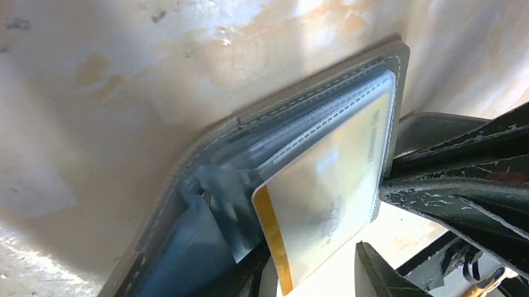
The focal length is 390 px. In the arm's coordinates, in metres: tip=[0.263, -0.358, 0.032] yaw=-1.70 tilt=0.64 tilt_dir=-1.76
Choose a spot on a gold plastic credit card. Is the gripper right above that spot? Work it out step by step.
Gold plastic credit card: pixel (313, 202)
Going straight down, the gripper lands at: (313, 251)
Error right in the picture ≈ 0.001 m
Error up in the picture ≈ 0.030 m
Picture right, in the arm's axes = (cos(yaw), sin(yaw)) = (cos(-1.70), sin(-1.70)) = (-0.129, -0.992)
Picture up, in the arm's axes = (-sin(yaw), cos(yaw)) = (0.992, -0.129)
Move = error right * picture right + error up * picture up = 0.001 * (-0.129, -0.992) + 0.030 * (0.992, -0.129) = (0.030, -0.005) m
Target = tip + move = (0.263, -0.358) + (0.030, -0.005) = (0.293, -0.363) m
Distance to move = sqrt(0.030^2 + (-0.005)^2) = 0.030 m
Lined up (within 0.02 m)? 0.030 >= 0.02, so no
